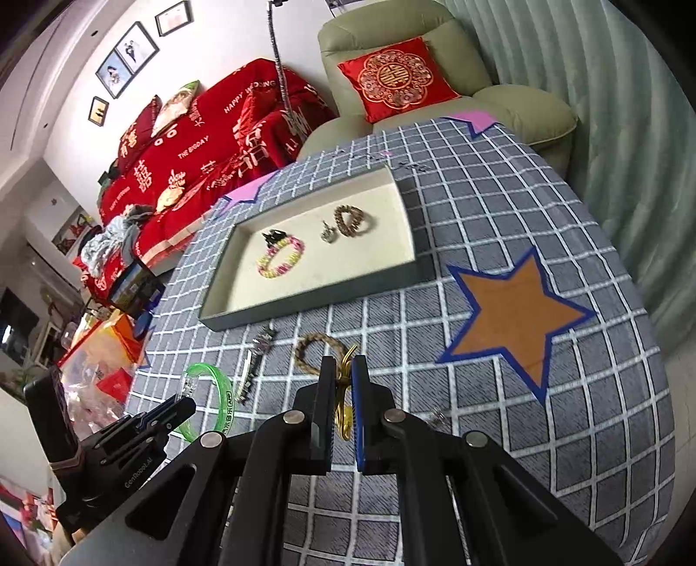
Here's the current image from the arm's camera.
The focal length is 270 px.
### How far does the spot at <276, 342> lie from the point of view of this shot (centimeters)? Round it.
30 centimeters or so.

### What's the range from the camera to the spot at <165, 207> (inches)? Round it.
Depth: 60 inches.

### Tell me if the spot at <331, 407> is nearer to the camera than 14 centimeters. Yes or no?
Yes.

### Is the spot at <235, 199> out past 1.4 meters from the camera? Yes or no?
No.

